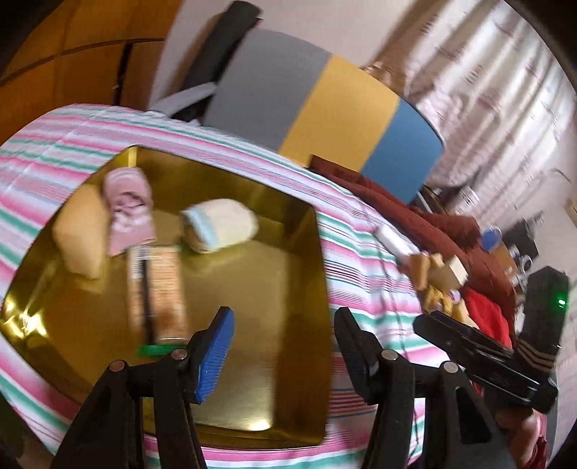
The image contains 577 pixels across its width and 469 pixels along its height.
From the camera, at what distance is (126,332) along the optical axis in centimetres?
14.7

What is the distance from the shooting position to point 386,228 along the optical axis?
43.0 cm

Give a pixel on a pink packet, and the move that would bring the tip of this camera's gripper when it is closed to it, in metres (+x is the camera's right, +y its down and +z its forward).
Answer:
(128, 213), offset (-0.162, -0.075, 0.058)

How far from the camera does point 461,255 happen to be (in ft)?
1.577

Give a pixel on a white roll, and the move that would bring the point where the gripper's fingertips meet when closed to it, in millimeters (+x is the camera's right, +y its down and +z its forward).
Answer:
(220, 229), offset (-63, -57, 84)

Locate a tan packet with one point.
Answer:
(81, 238)

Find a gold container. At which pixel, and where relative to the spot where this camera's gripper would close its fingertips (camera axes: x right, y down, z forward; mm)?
(260, 285), offset (-26, 2, 111)

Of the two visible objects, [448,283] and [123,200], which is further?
[448,283]

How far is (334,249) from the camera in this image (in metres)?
0.337

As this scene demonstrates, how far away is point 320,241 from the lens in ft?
0.828

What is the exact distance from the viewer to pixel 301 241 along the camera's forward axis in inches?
11.72

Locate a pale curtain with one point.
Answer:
(487, 90)

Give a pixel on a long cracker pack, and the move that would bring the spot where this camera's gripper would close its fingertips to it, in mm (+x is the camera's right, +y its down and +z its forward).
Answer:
(159, 289), offset (-107, -3, 36)

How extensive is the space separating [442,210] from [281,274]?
126.4cm

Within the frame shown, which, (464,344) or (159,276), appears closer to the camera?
(464,344)

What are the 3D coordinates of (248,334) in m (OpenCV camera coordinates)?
(-0.034, 0.079, 0.201)

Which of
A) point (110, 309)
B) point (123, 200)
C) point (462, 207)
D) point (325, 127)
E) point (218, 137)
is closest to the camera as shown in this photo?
point (110, 309)

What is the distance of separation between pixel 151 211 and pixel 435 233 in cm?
61.3

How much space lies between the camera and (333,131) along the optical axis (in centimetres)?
84.7

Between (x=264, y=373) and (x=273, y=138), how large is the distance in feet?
3.002

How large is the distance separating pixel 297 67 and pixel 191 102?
18.21 inches

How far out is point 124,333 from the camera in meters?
0.145

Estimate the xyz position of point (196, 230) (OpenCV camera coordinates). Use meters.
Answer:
(-0.086, -0.021, 0.204)
